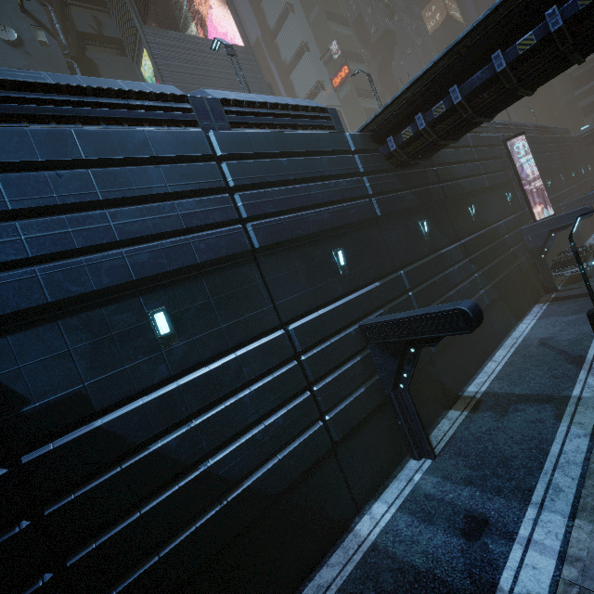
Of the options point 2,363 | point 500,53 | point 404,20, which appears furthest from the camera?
point 404,20

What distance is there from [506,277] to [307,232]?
14535mm

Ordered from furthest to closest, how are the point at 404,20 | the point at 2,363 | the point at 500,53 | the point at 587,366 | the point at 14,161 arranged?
the point at 404,20, the point at 587,366, the point at 500,53, the point at 14,161, the point at 2,363

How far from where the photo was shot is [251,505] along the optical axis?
22.6 feet

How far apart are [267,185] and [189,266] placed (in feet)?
12.3

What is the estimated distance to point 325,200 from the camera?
10352mm

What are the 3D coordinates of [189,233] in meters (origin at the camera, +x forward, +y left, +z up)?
(7.62, 2.75, 1.63)

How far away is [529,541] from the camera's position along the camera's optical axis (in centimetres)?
631

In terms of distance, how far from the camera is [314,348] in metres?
8.91

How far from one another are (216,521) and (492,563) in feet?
19.2

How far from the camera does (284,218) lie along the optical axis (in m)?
9.17

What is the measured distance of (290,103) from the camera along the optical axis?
11195 millimetres

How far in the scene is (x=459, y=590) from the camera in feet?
19.5

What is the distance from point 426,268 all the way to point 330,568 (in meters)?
10.9

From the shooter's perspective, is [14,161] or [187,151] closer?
[14,161]

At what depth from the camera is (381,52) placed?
2157 inches

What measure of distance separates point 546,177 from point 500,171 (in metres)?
11.6

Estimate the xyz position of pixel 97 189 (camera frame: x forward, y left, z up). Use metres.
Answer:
(6.45, 4.33, 2.33)

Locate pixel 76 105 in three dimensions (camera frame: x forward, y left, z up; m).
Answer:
(7.23, 5.37, 4.67)

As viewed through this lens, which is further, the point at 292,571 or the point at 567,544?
the point at 292,571

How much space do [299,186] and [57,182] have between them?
6.36 m

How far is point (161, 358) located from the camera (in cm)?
665
